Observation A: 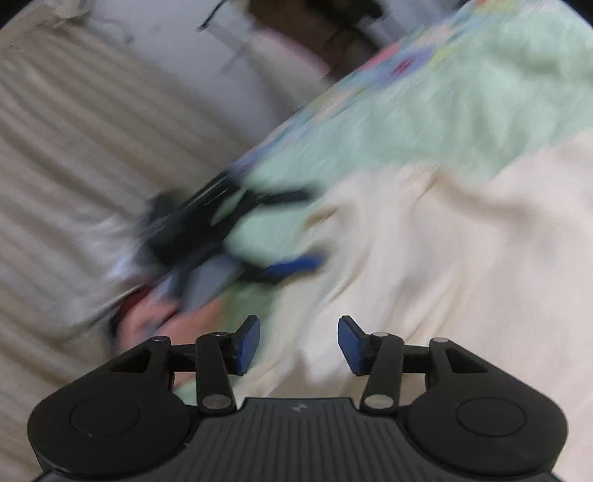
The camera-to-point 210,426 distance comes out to 48 millimetres.
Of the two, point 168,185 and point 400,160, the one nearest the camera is point 400,160.
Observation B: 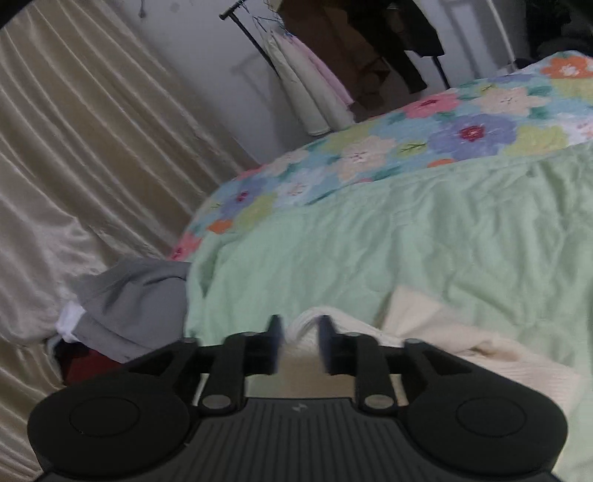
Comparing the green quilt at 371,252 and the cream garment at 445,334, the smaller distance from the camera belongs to the cream garment.
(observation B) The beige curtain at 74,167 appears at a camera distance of 738 millimetres.
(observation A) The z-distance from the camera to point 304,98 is 969 millimetres.
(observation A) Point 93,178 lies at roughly 922 millimetres from the camera.
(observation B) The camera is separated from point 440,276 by 228 millimetres.
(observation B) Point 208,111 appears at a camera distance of 1270 millimetres.
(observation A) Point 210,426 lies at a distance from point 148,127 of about 1489 millimetres.
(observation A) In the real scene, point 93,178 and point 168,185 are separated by 372 millimetres, point to point.
